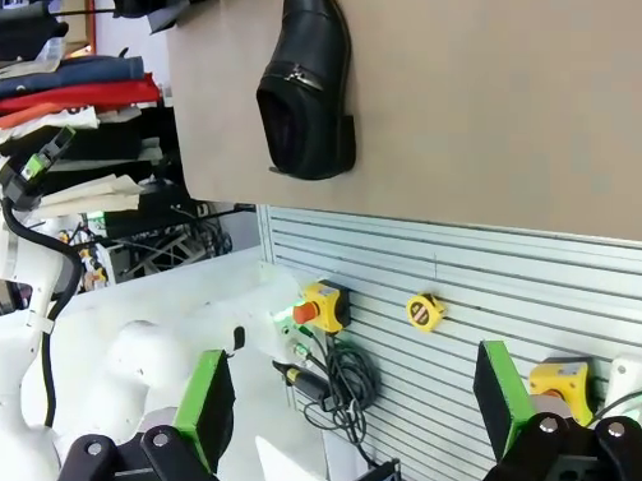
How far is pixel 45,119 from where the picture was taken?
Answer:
approximately 1516 millimetres
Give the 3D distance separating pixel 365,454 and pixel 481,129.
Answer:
approximately 794 millimetres
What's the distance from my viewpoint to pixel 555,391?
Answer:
approximately 500 millimetres
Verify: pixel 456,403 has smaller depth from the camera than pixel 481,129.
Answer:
no
